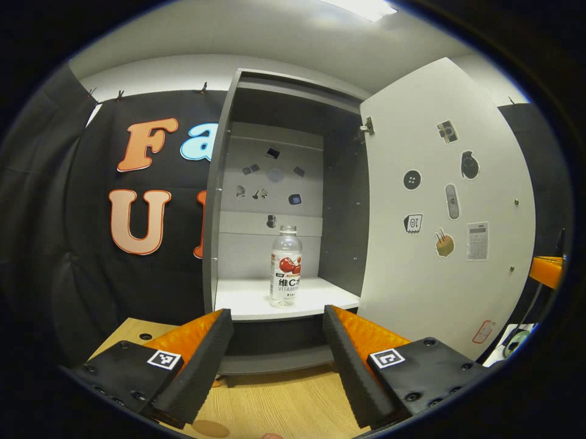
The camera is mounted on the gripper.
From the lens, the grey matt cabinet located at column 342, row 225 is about 563 millimeters away.
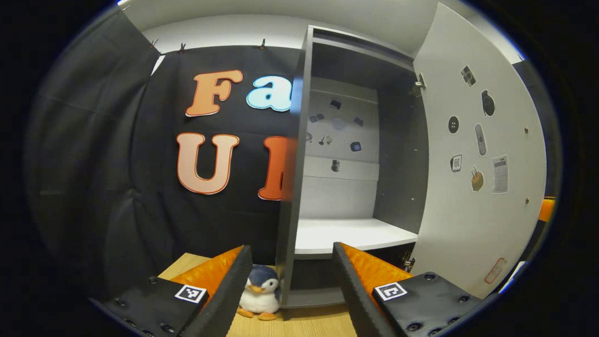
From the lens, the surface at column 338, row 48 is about 389 millimeters away.
